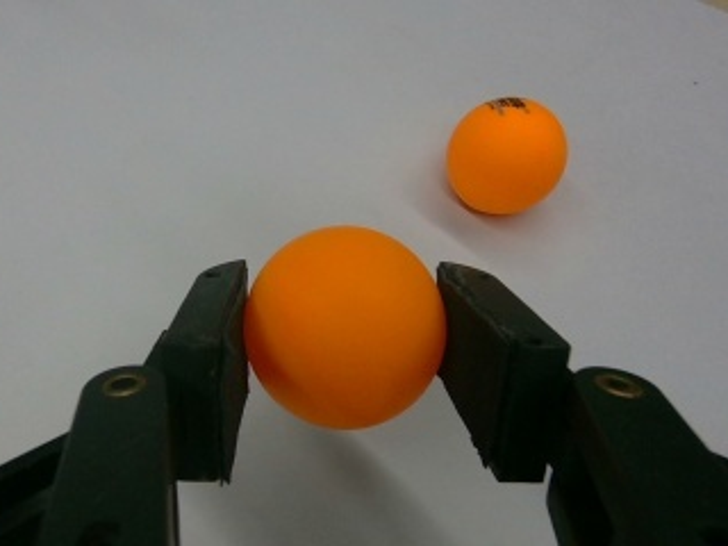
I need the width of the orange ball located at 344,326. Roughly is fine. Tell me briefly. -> Best guess: 33 mm.
